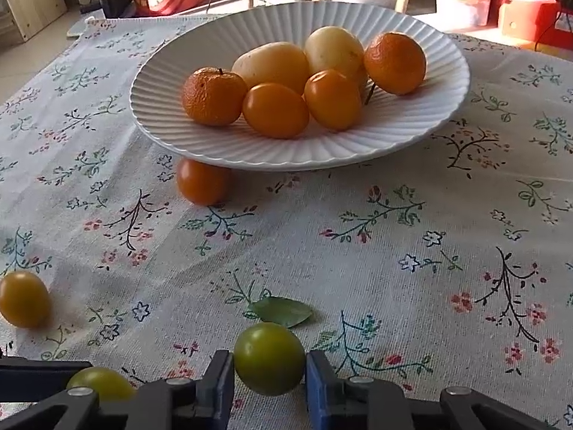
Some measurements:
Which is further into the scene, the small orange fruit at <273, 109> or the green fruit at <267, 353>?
the small orange fruit
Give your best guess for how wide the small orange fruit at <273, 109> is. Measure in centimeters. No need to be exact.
~4 centimeters
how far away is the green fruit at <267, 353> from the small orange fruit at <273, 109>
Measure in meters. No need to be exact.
~0.15 meters
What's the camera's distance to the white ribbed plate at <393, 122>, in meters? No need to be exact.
~0.23 meters
